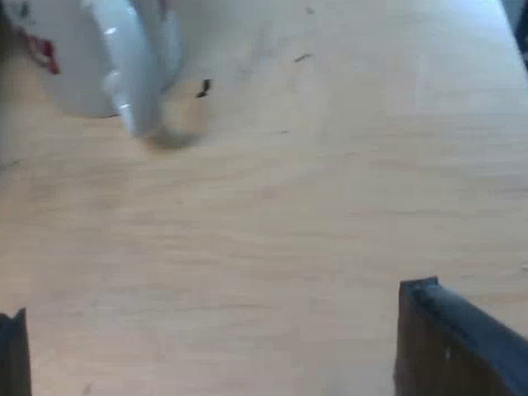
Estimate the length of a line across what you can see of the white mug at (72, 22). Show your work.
Real span ≈ 7.5 cm
Opposite edges: (17, 32), (170, 6)
Apparent span = √((170 − 17)² + (32 − 6)²) = 155 px
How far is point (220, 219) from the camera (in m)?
0.32
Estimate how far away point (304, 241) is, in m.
0.30
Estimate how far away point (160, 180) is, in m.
0.33
